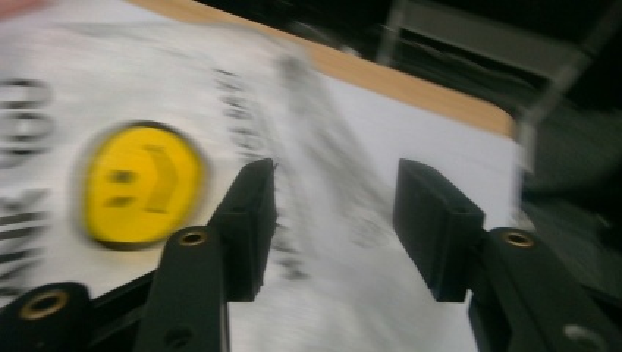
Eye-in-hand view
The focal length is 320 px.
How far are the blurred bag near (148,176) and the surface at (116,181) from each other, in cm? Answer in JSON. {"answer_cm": 2.2}
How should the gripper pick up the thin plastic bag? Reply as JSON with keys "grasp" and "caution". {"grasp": "pinch a raised fold of the plastic between the fingertips", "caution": "close gently and lift slowly so it doesn't tear or slip"}
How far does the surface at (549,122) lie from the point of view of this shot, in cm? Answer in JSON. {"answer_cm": 148.2}
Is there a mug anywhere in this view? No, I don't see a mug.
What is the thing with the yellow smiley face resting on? on the white tabletop
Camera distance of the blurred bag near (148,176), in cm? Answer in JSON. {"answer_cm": 23.7}
